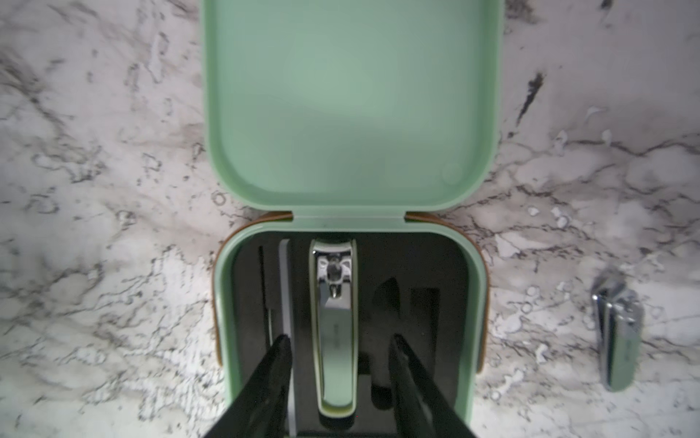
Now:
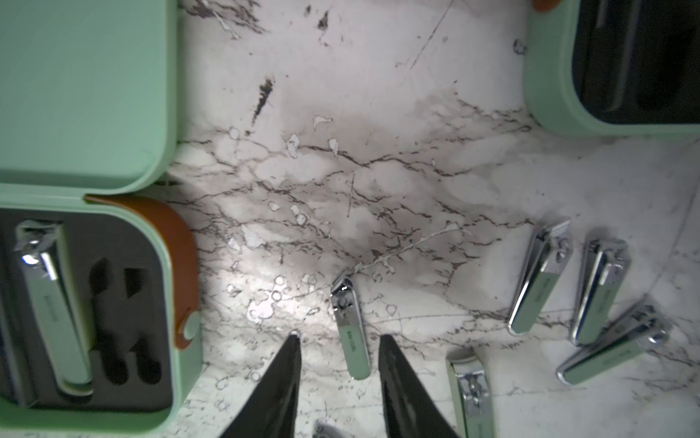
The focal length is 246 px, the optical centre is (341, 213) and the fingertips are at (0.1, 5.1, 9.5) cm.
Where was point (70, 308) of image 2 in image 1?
[351, 332]
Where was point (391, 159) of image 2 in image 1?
[672, 144]
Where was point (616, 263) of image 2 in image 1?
out of view
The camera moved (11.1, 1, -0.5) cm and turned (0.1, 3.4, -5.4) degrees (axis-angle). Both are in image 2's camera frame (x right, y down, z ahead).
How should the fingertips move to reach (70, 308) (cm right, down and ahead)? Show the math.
Match in image 1: (351, 332)
Lens distortion: small
With the camera's turn undone = (351, 332) rotated by (-0.1, -3.4, 5.4) degrees = (325, 332)
Disparity in x = 325 - 70 = 255 px
Pixels from centre = 325 - 341 = -16 px
Depth = (focal length · move right - pixels from centre · move ahead) / disparity = (246 · 11.1 - (-16) · (-0.5)) / 255 = (2730.6 - 8) / 255 = 2722.6 / 255 = 10.7 cm
Right of the camera ≈ -11.8 cm
Down from the camera ≈ 3.9 cm
Offset = (right, down, depth) - fingertips = (-11.8, 3.9, 10.7) - (0.1, 5.1, 9.5) = (-11.9, -1.2, 1.2) cm
Would the fingertips close on that exact spot? no
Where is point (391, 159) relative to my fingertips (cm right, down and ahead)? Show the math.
Match in image 1: (672, 144)
Lens distortion: small
With the camera's turn undone = (672, 144) rotated by (-0.1, -3.4, 5.4) degrees = (638, 178)
Disparity in x = 638 - 391 = 247 px
Pixels from centre = 638 - 341 = 297 px
Depth = (focal length · move right - pixels from centre · move ahead) / disparity = (246 · 11.1 - 297 · (-0.5)) / 247 = (2730.6 - (-148.5)) / 247 = 2879.1 / 247 = 11.7 cm
Right of the camera ≈ 2.3 cm
Down from the camera ≈ -2.4 cm
Offset = (right, down, depth) - fingertips = (2.3, -2.4, 11.7) - (0.1, 5.1, 9.5) = (2.2, -7.5, 2.2) cm
Would the fingertips close on that exact spot? no
